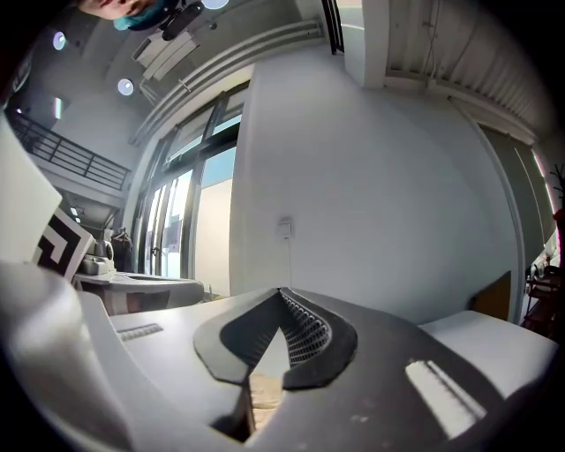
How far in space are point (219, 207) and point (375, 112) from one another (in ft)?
5.293

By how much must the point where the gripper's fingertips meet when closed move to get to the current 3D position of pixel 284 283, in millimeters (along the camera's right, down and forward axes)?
(21, 267, 550)

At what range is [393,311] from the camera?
0.442 m

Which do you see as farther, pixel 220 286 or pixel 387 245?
pixel 220 286

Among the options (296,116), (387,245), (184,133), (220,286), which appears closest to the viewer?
(387,245)

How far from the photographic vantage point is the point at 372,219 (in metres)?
0.579

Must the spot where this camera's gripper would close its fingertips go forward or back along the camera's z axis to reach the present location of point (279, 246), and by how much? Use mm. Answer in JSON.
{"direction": "forward", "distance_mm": 605}

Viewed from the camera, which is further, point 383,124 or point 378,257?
point 383,124

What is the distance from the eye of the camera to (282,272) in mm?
674

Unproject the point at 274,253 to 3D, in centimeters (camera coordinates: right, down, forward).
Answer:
(-4.3, 17.1, 71.3)

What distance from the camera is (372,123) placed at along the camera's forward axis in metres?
0.667

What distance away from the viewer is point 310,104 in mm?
864

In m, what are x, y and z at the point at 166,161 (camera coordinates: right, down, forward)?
(-2.174, -1.140, 1.904)

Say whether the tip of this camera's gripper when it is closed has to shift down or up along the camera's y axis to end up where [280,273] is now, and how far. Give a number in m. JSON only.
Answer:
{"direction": "down", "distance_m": 0.216}

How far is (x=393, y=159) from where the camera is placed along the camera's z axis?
0.589 metres

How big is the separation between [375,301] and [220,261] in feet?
3.990

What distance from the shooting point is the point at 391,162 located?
0.590 m

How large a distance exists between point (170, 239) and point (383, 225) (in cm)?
222.8

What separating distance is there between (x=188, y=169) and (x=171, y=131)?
2342 millimetres

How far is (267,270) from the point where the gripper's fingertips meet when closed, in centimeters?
63.8

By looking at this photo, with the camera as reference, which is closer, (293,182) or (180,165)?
(293,182)

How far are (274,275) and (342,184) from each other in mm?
609

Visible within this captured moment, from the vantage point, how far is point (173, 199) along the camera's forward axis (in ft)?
5.501

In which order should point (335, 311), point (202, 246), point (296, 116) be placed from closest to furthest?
point (335, 311) < point (296, 116) < point (202, 246)

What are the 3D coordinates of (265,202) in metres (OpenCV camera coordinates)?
(-0.101, -0.121, 0.796)

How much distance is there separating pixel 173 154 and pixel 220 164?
1.709m

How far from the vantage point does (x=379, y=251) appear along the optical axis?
53.9cm
